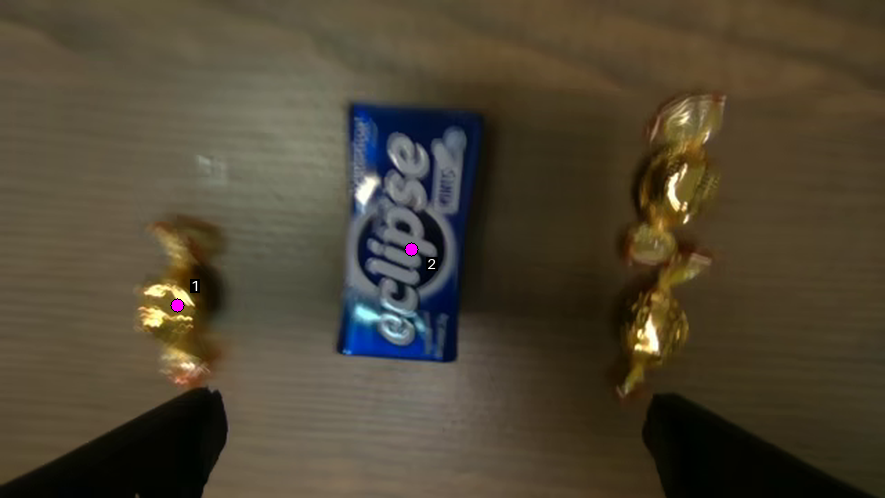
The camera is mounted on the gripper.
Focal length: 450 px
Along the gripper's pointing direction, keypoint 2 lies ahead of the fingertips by 4.5 cm.
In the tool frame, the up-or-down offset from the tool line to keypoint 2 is 1.1 cm up.
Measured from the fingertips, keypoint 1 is 10.2 cm away.
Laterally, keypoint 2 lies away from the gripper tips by 1.0 cm left.
